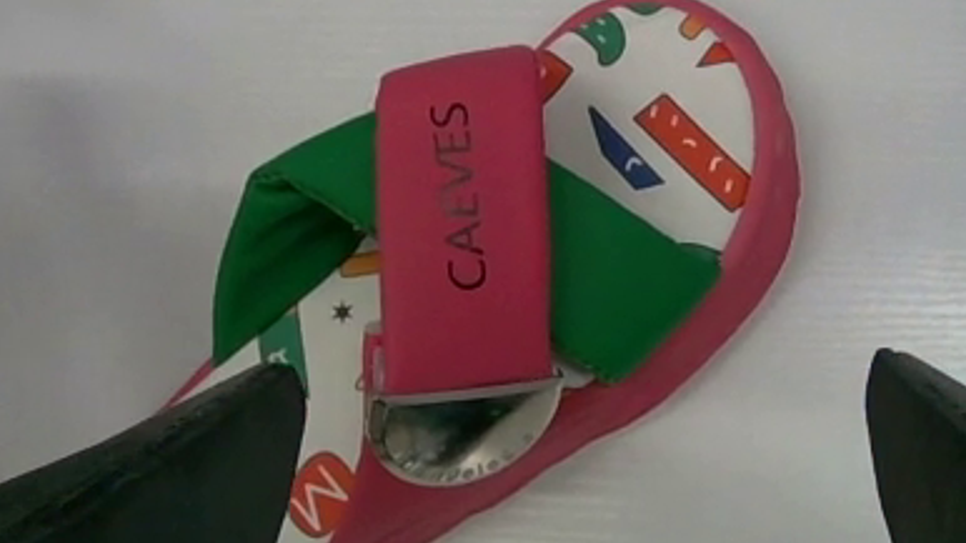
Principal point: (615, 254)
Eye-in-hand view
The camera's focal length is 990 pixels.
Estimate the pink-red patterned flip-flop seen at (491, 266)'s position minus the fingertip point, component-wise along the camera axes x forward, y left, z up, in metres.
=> (0.097, 0.025, 0.016)
